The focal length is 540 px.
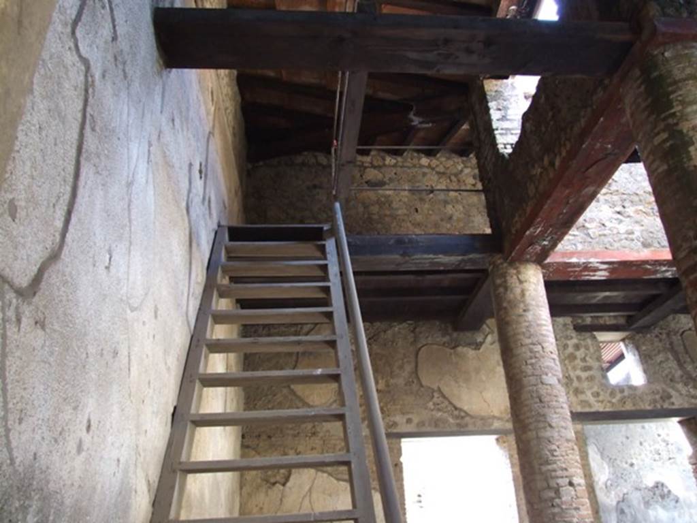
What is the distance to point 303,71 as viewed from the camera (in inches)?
267

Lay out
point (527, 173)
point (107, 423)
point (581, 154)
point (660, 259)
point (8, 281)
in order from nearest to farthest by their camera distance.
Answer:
point (8, 281), point (107, 423), point (581, 154), point (527, 173), point (660, 259)

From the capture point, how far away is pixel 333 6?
5645mm

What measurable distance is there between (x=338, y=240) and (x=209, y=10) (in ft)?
6.09

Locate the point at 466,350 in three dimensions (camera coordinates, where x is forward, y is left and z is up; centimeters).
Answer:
(737, -160, -121)

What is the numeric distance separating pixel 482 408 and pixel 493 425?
0.25 meters

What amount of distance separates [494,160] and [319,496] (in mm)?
4224

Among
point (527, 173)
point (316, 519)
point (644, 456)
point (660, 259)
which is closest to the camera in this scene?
point (316, 519)

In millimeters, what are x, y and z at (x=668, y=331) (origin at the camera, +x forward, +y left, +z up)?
(7812, -4598, -1004)

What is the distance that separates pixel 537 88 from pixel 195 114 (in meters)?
2.94

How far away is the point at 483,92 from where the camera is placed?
240 inches

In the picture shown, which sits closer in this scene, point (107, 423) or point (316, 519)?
point (107, 423)

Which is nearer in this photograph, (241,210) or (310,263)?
(310,263)

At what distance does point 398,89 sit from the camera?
717 centimetres

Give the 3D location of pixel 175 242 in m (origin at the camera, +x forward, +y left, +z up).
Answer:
(3.16, 1.00, 0.11)

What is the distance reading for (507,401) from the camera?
701 cm

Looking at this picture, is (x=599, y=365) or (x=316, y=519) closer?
(x=316, y=519)

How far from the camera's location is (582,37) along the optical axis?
123 inches

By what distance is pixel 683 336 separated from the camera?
7723mm

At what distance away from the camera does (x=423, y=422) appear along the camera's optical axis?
22.3 feet

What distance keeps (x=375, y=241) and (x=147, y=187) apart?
320 centimetres

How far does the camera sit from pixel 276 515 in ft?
8.07

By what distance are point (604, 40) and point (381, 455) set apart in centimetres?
273
